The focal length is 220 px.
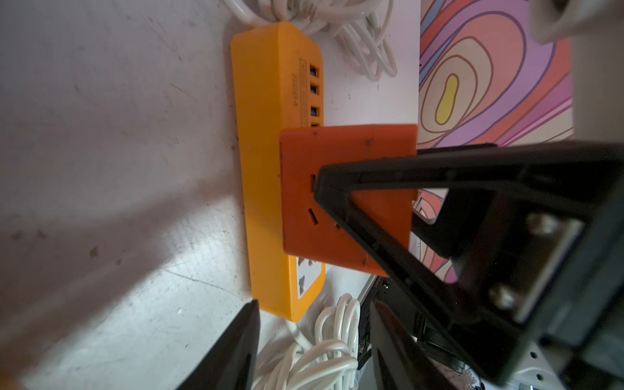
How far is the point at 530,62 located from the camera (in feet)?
1.229

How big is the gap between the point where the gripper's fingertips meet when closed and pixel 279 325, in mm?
105

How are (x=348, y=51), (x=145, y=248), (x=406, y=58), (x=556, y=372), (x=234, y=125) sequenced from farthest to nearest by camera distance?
(x=406, y=58) → (x=348, y=51) → (x=234, y=125) → (x=145, y=248) → (x=556, y=372)

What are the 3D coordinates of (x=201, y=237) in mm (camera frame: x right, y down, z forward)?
(-62, 24, 121)

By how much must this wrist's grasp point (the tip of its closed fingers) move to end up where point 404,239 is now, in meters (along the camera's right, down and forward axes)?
(0.040, -0.031, 0.001)

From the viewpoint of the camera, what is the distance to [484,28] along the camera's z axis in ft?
1.293

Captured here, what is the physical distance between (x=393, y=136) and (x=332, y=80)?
0.134m

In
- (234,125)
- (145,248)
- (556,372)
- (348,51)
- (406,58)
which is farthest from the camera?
(406,58)

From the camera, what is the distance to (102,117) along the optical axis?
0.084 m

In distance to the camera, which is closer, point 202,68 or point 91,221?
point 91,221

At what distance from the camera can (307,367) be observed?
163 mm

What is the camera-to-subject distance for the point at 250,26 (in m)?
0.124

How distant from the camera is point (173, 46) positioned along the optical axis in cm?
9.9

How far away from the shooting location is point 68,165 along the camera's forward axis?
0.257 feet

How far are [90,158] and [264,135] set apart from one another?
7.0 centimetres

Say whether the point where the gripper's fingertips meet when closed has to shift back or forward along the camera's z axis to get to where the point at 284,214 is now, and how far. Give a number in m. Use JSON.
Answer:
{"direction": "forward", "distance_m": 0.022}

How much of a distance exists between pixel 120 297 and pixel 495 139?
0.588 meters

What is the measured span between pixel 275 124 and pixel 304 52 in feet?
0.135

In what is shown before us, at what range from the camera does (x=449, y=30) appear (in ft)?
1.393

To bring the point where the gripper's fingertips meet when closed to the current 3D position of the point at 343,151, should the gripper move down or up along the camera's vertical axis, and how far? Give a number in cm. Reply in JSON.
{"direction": "up", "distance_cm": 6.7}

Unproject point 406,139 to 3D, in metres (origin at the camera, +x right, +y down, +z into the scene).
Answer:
(0.038, -0.020, 0.088)

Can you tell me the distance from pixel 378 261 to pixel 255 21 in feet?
0.443

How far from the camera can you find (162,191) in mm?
103

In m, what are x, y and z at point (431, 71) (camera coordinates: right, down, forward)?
(0.253, -0.241, 0.466)

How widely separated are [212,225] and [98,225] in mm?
48

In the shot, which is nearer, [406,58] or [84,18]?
[84,18]

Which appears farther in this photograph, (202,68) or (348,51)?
(348,51)
